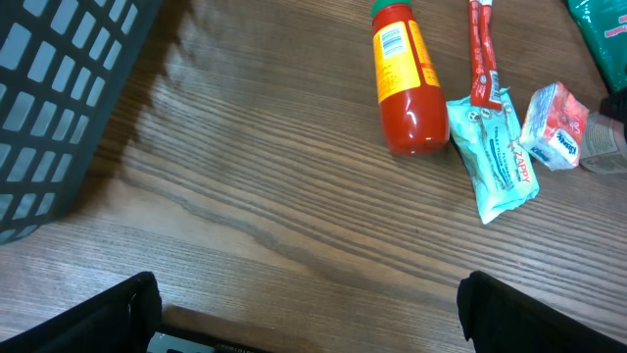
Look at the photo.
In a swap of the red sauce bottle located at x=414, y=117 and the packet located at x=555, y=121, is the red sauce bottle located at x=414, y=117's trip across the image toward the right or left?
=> right
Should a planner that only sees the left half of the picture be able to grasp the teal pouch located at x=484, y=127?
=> no
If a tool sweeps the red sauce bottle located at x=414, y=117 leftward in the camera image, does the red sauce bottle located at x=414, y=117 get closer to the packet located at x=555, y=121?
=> no
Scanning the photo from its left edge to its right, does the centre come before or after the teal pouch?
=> before
